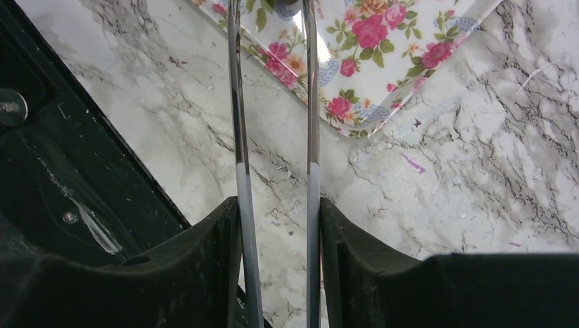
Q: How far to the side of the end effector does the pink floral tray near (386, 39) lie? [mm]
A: 79 mm to the right
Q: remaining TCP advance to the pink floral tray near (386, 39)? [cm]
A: roughly 13.7 cm
